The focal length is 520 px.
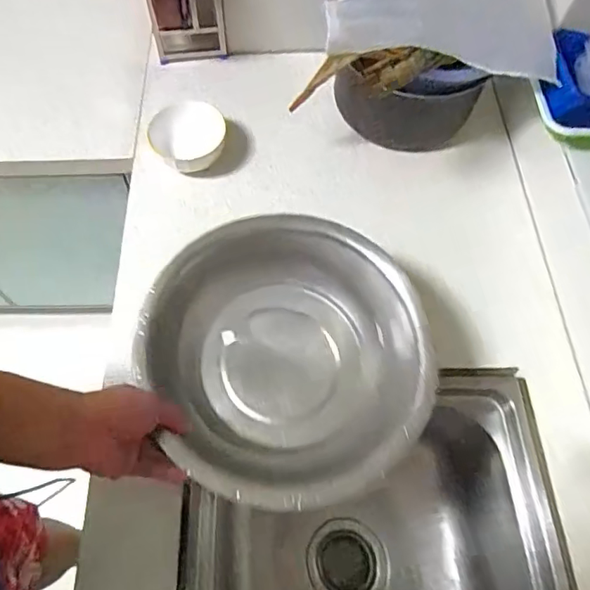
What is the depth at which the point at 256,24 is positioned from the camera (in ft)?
2.668

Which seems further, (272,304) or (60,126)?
(60,126)

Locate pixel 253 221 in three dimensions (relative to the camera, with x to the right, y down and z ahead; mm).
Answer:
(-52, -90, 622)

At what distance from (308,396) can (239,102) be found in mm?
507

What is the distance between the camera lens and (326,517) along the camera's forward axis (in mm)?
801

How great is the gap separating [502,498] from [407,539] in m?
0.144

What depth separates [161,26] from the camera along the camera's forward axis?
2.708 feet

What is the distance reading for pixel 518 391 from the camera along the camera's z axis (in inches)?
26.59

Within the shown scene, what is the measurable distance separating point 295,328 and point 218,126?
0.372 m

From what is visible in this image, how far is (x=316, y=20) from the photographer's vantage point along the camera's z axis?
2.640 ft

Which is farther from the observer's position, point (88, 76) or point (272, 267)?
point (88, 76)

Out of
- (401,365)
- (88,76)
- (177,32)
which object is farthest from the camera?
(88,76)

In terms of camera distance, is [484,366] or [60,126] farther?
[60,126]

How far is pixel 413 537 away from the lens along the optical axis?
2.599 feet

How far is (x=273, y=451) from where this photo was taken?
0.596 meters

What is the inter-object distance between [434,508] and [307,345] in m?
0.343

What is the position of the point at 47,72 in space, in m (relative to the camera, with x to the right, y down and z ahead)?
(-0.672, -0.605, 1.300)

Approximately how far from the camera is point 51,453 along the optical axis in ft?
1.421

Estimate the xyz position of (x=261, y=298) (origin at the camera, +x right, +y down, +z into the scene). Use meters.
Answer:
(-0.043, 0.003, 0.646)

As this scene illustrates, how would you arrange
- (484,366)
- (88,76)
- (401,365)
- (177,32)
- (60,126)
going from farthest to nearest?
1. (60,126)
2. (88,76)
3. (177,32)
4. (484,366)
5. (401,365)

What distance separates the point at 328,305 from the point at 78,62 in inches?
41.18

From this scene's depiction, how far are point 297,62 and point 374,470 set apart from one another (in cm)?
67.6

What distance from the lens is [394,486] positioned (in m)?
0.810
